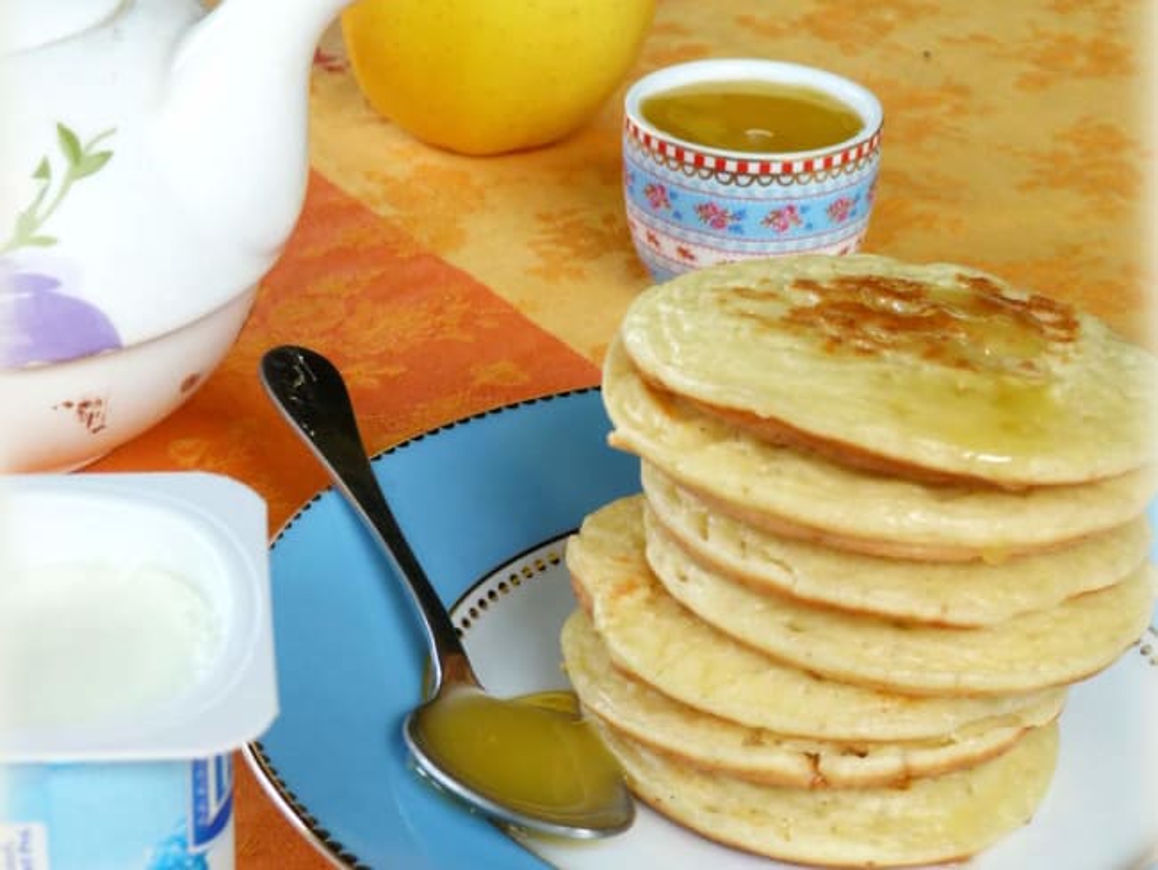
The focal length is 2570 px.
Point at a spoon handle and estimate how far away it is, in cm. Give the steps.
Location: (358, 484)
Edge pixels: (284, 348), (472, 680)
Size in the image = √((472 - 284)² + (680 - 348)²) = 382 px
True size ≈ 7.9 cm
Distance from the camera = focal length × true size / size in the image = 2570 × 7.9 / 382 = 53.1 cm
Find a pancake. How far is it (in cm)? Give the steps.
Location: (850, 492)
Edge pixels: (610, 439), (1133, 519)
Size in the image = √((1133 - 610)² + (519 - 439)²) = 529 px
True size ≈ 8.9 cm
Distance from the camera = focal length × true size / size in the image = 2570 × 8.9 / 529 = 43.2 cm
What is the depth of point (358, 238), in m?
0.648
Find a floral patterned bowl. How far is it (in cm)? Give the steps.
Location: (745, 184)
Edge pixels: (624, 189), (879, 164)
Size in the image = √((879 - 624)² + (189 - 164)²) = 256 px
True size ≈ 5.9 cm
Distance from the camera = focal length × true size / size in the image = 2570 × 5.9 / 256 = 59.2 cm
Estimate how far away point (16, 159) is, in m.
0.486
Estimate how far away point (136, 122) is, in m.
0.501
